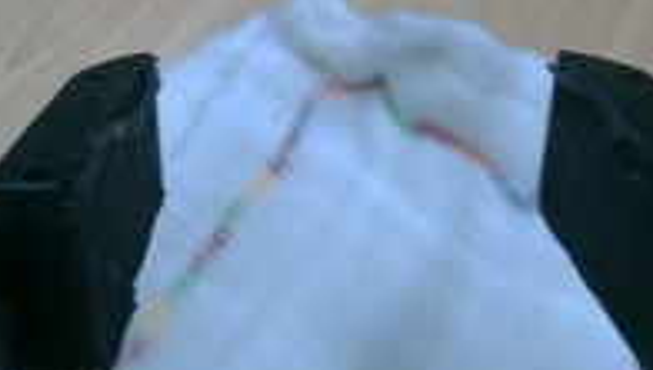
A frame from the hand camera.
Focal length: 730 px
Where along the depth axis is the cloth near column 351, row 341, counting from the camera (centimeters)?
From the viewpoint of this photo, the cloth near column 351, row 341 is 16.8 cm away.

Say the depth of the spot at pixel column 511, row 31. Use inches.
The z-distance from the camera to the spot at pixel column 511, row 31 is 8.4 in.

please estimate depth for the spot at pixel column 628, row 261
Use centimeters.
From the lens, the spot at pixel column 628, row 261 is about 8.9 cm away.

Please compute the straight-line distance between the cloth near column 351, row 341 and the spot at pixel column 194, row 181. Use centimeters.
The real-world distance between the cloth near column 351, row 341 and the spot at pixel column 194, row 181 is approximately 6.1 cm.

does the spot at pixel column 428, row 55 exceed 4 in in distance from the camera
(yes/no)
yes

